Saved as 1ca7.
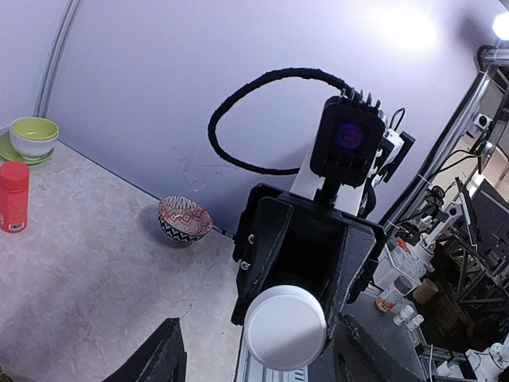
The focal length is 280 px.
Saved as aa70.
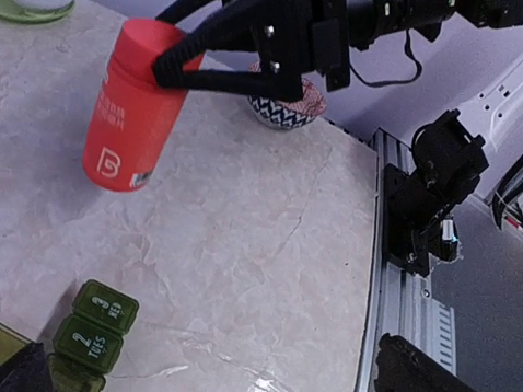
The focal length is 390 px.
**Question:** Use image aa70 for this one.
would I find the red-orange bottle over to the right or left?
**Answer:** Left

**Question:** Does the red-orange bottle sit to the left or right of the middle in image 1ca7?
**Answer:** Left

